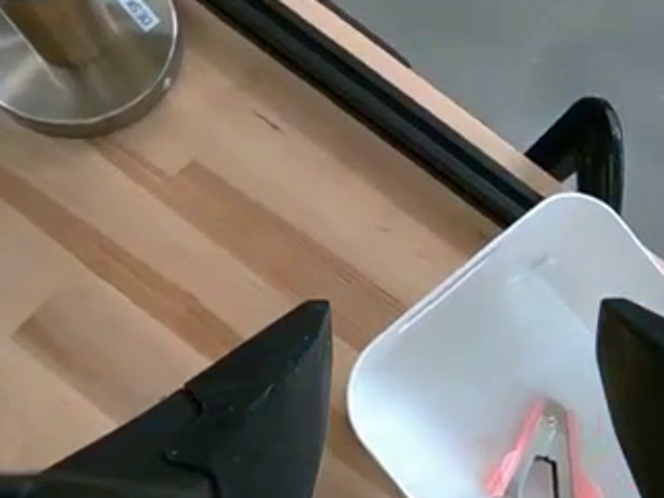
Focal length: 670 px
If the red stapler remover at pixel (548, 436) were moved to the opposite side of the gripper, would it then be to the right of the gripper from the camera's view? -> no
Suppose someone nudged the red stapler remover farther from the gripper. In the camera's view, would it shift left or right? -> right
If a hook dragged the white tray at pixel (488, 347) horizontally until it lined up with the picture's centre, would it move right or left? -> left
